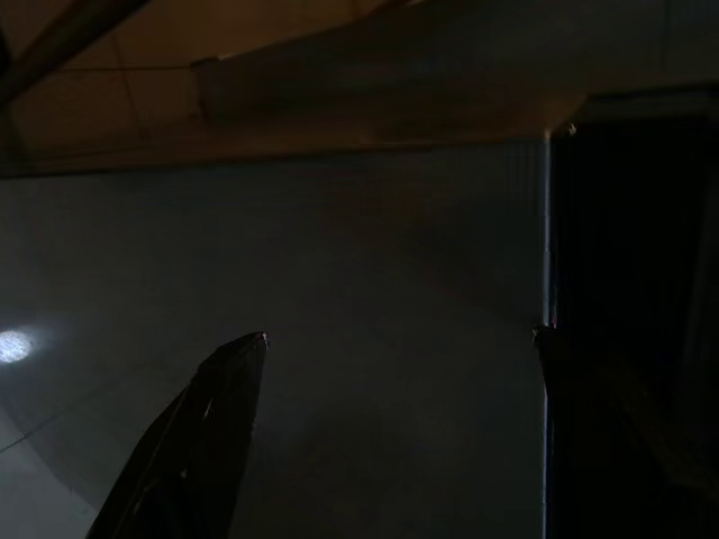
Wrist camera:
### What's the depth to the spot at 640,434? Give it in m. Leave out the unit.
0.068

### camera distance: the spot at 162,494 less than the spot at 475,295? Write 1 for yes and 0 for no.
1

### Can you tell if the spot at 665,450 is more than 0.1 m away from the camera? Write 1 for yes and 0 for no.
0

### How far does the camera sit from the spot at 231,364? Give it in m. Leave out the unit.
0.089

### I need to know: is the spot at 531,285 over 0.3 m from the camera? Write 1 for yes and 0 for no.
0

### Camera distance of the spot at 634,378? Give it in m. Leave out the unit.
0.080

### how far is the spot at 231,364 from the spot at 475,295 in real life
Give it in m. Leave out the unit.
0.064

### Distance, the spot at 634,378 to the spot at 162,494? Give it in m. Leave out the unit.
0.080

